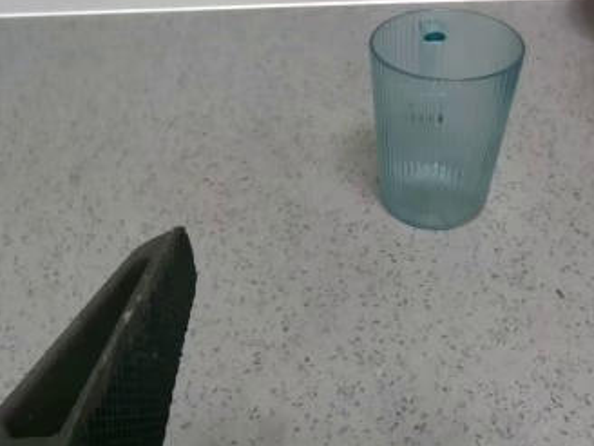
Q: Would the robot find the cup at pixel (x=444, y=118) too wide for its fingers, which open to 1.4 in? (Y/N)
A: Y
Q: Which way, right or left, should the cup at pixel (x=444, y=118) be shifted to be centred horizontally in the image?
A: left
